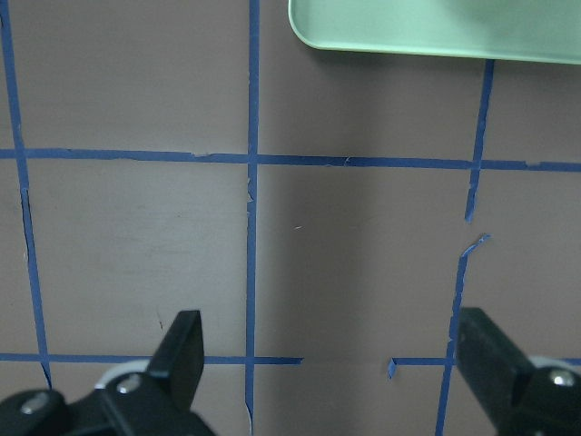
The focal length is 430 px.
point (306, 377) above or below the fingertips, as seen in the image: Below
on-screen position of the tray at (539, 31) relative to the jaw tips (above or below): Above
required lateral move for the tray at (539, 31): Right
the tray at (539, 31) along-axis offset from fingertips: 0.311 meters
